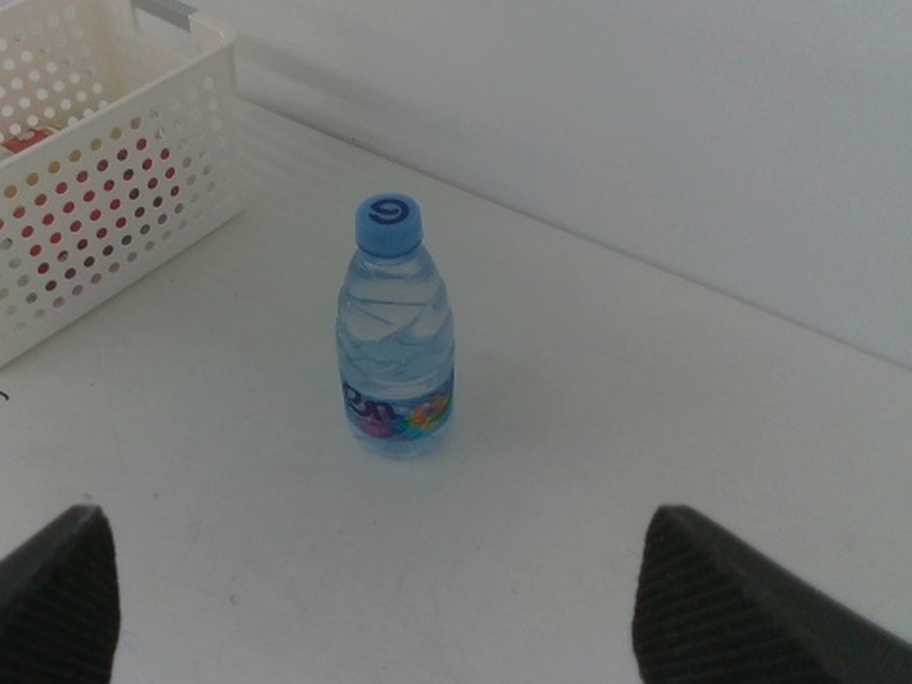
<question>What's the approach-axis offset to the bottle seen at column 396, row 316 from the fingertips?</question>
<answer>approx. 29.8 centimeters</answer>
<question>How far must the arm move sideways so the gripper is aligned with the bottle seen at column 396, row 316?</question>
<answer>right by 2.4 centimeters</answer>
